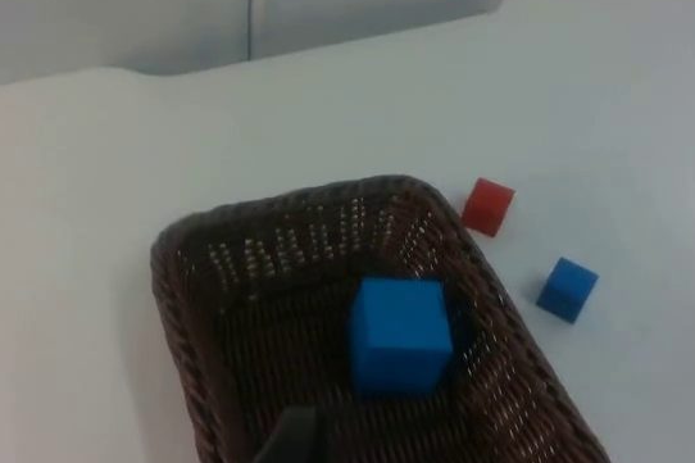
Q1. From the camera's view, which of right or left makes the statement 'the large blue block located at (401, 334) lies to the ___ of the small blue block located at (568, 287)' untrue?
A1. right

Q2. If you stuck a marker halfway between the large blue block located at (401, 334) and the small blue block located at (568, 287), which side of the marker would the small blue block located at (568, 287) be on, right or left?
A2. right

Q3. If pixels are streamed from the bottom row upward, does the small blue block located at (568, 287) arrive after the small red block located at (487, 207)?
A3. no

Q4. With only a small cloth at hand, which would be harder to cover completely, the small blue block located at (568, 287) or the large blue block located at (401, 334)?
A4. the large blue block

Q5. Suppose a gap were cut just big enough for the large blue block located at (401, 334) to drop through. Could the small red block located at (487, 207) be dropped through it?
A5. yes

